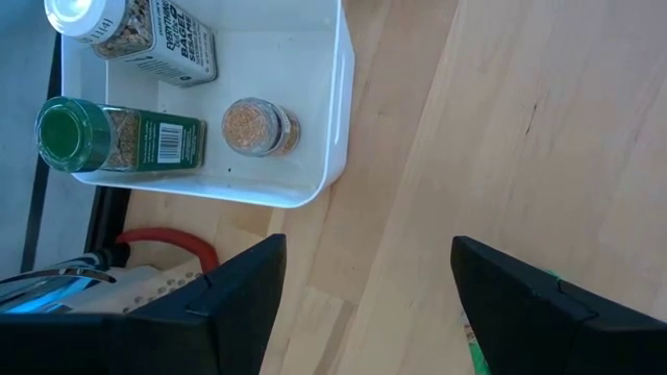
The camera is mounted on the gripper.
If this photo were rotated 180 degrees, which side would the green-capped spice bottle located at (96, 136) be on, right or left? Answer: right
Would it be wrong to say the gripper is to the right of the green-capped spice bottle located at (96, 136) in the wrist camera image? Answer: no
